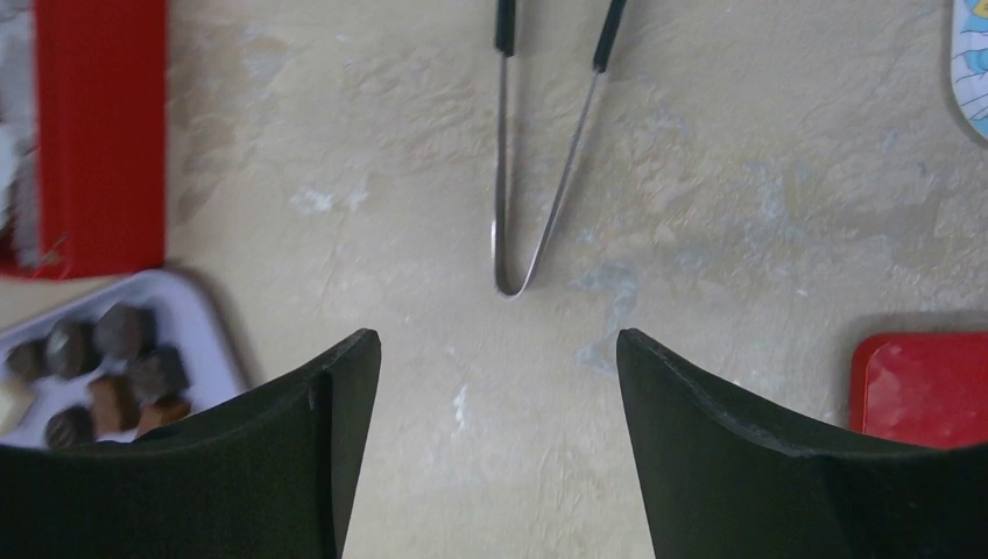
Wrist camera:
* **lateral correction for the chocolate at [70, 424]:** Left by 25.7 centimeters
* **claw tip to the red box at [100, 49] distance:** 24.7 centimeters
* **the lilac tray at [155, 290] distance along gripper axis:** 9.8 centimeters
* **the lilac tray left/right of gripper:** Left
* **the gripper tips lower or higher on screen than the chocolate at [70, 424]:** Higher
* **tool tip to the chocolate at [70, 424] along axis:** 4.1 centimeters
